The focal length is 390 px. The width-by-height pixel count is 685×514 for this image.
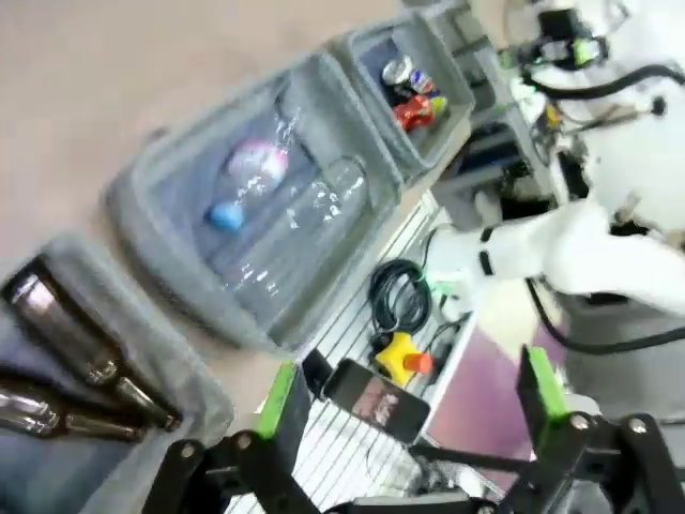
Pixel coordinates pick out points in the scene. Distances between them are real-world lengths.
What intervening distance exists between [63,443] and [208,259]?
235mm

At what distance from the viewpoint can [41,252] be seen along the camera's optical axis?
0.223 m

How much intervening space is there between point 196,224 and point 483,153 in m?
1.866

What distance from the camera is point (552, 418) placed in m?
0.091

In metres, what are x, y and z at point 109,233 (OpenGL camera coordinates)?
(-0.221, 0.027, -0.323)

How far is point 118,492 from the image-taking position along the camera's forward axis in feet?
0.893

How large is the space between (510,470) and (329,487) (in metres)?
0.320

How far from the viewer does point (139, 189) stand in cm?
24.8

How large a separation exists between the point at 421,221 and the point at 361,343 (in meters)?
0.319

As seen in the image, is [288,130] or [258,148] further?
[288,130]

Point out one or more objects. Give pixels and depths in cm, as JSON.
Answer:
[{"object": "Can basket", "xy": [455, 80], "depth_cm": 66.9}, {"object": "cans", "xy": [413, 114], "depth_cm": 61.0}]

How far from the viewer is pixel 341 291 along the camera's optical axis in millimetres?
407

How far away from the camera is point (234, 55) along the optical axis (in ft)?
1.428

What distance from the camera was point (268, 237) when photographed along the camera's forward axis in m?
0.391

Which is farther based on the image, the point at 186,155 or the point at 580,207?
the point at 580,207

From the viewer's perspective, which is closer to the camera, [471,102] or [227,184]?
[227,184]

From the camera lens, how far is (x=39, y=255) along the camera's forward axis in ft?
0.739

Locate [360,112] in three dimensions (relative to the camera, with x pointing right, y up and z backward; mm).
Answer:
(22, 181, -447)
